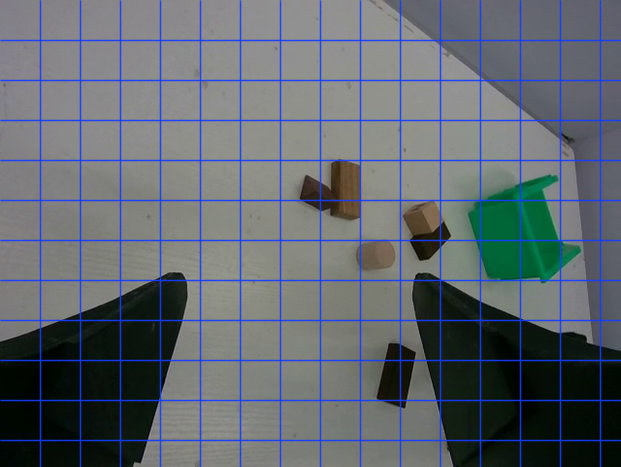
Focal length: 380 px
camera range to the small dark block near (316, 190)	36.3 centimeters.
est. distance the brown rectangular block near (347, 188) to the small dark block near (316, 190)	4.4 centimeters.
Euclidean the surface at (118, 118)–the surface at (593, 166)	91.8 centimeters.
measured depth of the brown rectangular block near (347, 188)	39.3 centimeters.
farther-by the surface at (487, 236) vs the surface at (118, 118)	23.9 centimeters.
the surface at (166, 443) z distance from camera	26.8 centimeters.
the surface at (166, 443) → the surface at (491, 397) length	26.2 centimeters.
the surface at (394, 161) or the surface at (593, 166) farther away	The surface at (593, 166).
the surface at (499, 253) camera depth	52.0 centimeters.
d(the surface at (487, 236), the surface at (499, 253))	2.8 centimeters.
